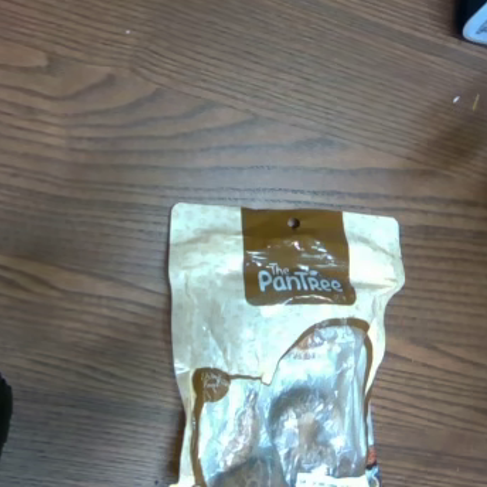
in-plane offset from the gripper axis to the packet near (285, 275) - right: 2.4 cm, down: 8.1 cm
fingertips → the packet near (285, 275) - 20.1 cm
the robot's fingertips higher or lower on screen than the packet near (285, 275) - lower
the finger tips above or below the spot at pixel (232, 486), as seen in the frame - above
